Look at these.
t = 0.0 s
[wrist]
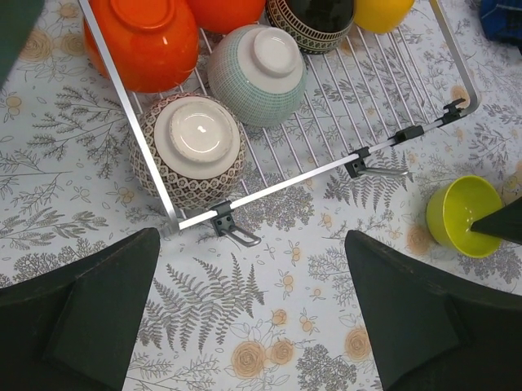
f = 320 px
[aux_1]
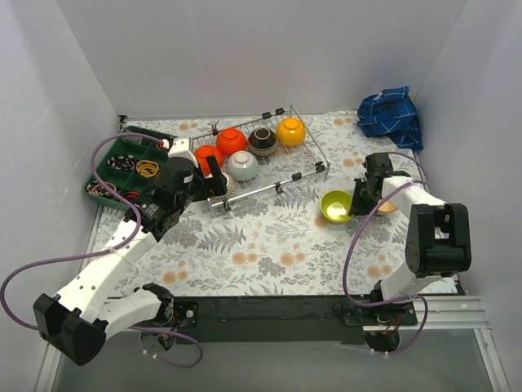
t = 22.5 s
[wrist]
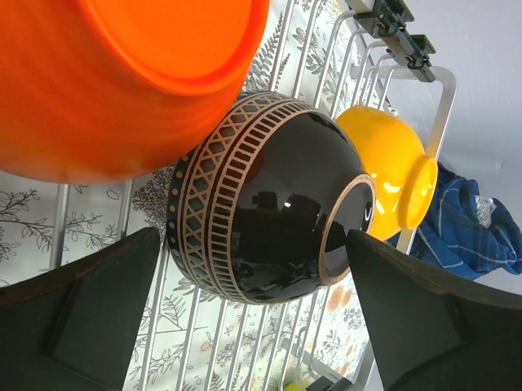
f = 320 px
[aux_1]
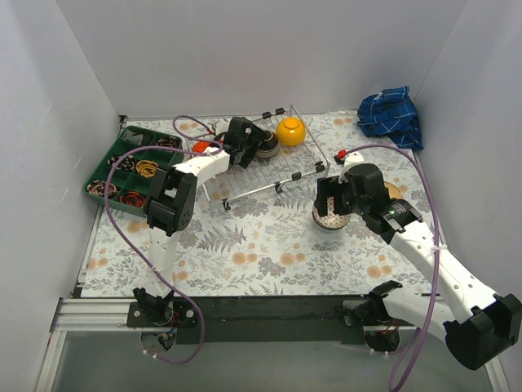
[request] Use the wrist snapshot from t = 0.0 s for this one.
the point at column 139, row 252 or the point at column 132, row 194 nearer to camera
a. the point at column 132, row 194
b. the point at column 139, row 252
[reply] b
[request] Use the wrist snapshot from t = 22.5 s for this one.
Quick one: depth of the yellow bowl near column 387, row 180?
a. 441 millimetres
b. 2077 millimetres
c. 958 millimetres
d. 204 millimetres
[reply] d
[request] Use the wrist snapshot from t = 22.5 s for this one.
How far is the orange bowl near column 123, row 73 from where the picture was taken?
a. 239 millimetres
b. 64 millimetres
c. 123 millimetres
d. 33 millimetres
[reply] b
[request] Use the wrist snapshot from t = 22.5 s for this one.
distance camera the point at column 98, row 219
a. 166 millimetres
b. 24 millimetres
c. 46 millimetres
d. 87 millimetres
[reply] a
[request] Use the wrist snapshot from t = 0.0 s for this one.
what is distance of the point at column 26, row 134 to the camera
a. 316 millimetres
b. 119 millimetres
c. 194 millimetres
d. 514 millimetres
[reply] a
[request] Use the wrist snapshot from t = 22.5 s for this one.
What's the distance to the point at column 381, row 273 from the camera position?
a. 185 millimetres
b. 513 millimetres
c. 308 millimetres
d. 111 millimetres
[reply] d
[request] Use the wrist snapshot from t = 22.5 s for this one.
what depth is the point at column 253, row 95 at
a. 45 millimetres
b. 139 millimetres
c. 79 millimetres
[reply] b
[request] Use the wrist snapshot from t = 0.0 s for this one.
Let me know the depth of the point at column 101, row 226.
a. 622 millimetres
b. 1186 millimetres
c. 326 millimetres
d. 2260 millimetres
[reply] c
